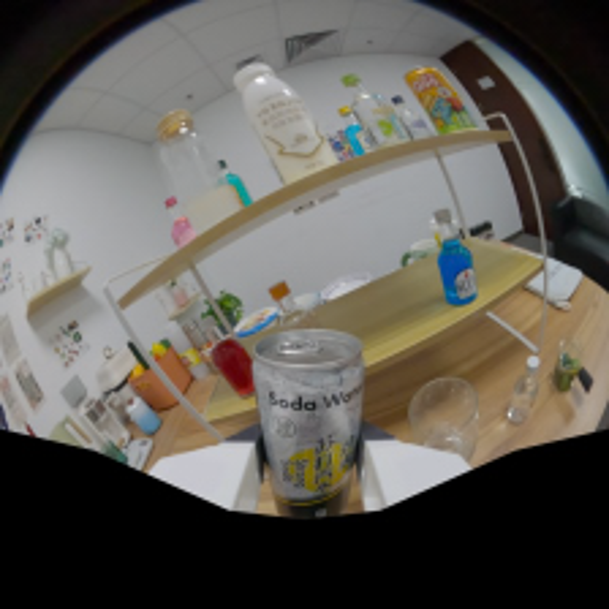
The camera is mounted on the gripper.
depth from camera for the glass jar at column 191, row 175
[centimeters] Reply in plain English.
It's roughly 16 centimetres from the lens.
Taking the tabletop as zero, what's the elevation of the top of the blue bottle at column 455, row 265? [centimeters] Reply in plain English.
It reaches 25 centimetres.
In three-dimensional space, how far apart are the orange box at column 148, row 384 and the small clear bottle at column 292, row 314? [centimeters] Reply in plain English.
64 centimetres
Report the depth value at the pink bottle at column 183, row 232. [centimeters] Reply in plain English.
28 centimetres, roughly.
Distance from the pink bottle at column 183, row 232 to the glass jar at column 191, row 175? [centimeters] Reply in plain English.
I get 14 centimetres.
